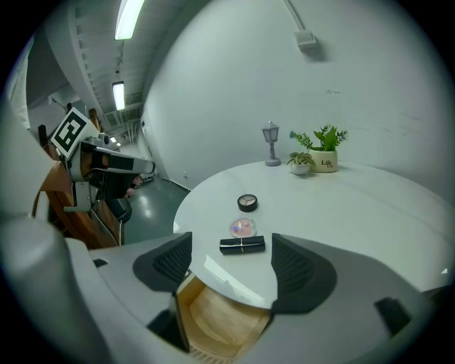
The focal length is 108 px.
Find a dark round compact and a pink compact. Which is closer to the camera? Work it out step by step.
Dark round compact: pixel (246, 202), depth ≈ 25.4 cm
Pink compact: pixel (243, 228), depth ≈ 20.5 cm
Depths: 20.5 < 25.4
Answer: pink compact
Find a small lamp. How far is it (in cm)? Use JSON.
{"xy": [270, 143], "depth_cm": 44.9}
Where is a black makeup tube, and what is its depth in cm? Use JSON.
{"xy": [243, 245], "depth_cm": 15.8}
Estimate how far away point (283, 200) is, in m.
0.258
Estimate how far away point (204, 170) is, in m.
1.260
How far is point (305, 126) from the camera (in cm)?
43.1
